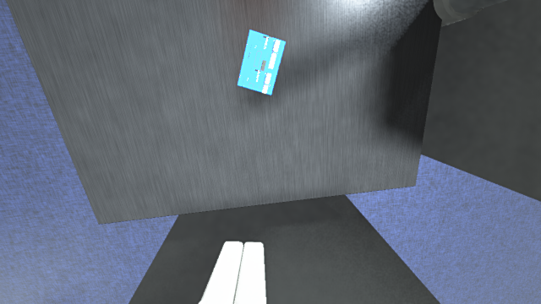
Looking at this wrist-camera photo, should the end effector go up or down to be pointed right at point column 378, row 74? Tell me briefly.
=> That's a move up.
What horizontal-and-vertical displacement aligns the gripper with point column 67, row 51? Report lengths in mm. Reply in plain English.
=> 311 mm to the left and 126 mm up, then it's aligned.
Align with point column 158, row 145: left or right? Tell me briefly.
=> That's left.
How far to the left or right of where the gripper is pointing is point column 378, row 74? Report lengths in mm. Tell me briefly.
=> Something like 209 mm to the right.
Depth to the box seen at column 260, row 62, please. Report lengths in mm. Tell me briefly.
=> About 323 mm from the camera.
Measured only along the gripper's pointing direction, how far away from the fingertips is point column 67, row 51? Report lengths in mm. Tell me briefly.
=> 279 mm in the pointing direction.
